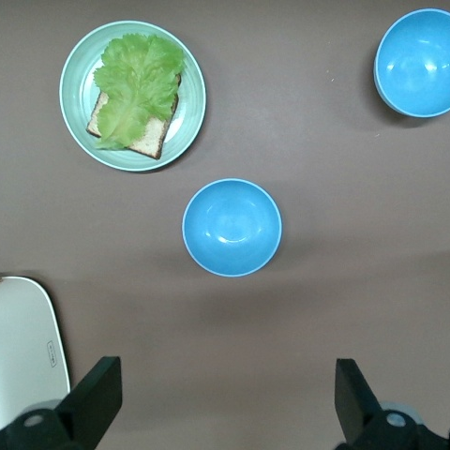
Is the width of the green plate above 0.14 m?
Yes
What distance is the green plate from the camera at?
0.501 m
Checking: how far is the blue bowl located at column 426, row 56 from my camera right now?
0.506 m
